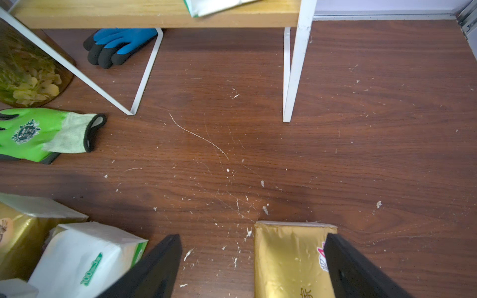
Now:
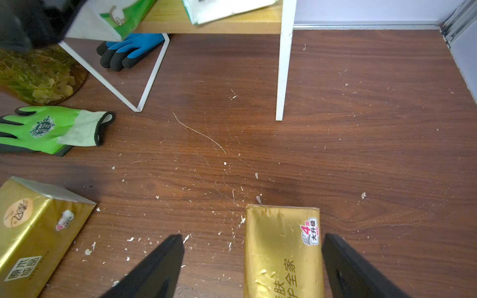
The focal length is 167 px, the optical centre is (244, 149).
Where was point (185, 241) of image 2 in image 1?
[186, 255]
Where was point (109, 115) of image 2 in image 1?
[100, 117]
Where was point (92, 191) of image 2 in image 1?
[83, 203]
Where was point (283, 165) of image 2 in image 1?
[291, 171]
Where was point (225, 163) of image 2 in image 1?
[228, 170]
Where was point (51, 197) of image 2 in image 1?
[34, 216]
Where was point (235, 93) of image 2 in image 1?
[237, 92]
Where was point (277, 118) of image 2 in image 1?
[284, 120]
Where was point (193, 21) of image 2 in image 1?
[192, 13]
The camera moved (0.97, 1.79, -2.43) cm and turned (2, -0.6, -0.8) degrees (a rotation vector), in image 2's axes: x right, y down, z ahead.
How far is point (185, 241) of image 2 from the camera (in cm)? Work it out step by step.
In image 1: (186, 255)
Lens distortion: small, but non-square pixels can throw off triangulation
Depth by eye ≈ 25.2 cm
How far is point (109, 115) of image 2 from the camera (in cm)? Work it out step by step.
In image 1: (100, 117)
Lens distortion: small
Corrected for the turn = (100, 117) rotated by (-2, 0.6, 0.8) degrees = (104, 121)
Shift in y = 121 - 115 = 6 px, too small to triangulate
Depth by eye ≈ 33.7 cm
